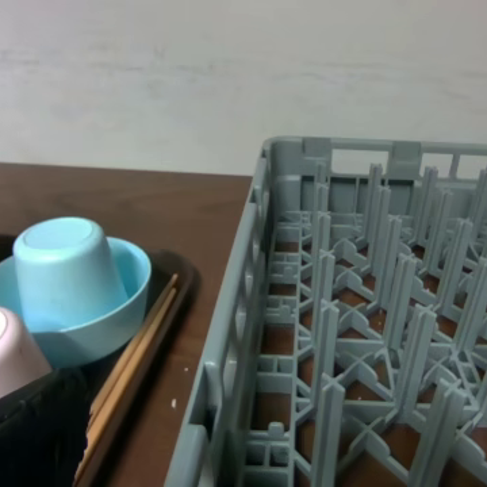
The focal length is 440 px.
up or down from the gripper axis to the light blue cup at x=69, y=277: Down.
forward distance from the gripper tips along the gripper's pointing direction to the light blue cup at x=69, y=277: 0.17 metres.
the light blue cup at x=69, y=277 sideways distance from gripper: 0.14 metres to the left.
